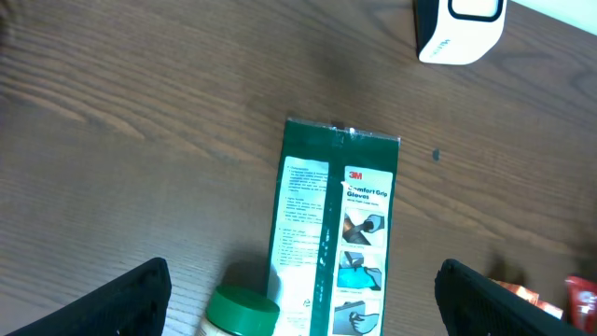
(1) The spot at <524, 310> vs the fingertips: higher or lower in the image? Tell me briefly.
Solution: In the image, the spot at <524, 310> appears lower than the fingertips.
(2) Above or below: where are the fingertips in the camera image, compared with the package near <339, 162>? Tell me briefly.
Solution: In the camera image, the fingertips are below the package near <339, 162>.
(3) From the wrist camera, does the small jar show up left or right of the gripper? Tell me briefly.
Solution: Left, as far as I can tell.
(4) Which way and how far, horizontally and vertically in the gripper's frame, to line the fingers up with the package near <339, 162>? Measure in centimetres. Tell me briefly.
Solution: Move 4.4 centimetres right and 7.7 centimetres down.
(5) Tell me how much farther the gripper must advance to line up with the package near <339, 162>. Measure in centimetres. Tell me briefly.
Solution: That'd be 24.9 centimetres.
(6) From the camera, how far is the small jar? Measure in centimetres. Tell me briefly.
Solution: About 25.4 centimetres from the camera.
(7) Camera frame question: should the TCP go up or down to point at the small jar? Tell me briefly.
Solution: Go down to aim at the small jar.
